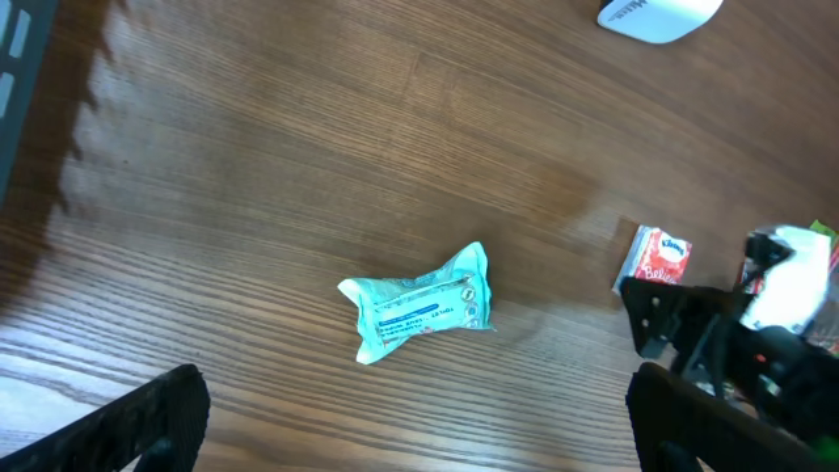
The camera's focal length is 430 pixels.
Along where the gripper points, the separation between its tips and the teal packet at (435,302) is 209 millimeters.
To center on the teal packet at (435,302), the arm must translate right.
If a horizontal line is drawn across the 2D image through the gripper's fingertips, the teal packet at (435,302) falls above it.
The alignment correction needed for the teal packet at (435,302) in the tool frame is 11 millimeters right and 122 millimeters down.
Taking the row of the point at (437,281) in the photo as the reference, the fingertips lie below it.
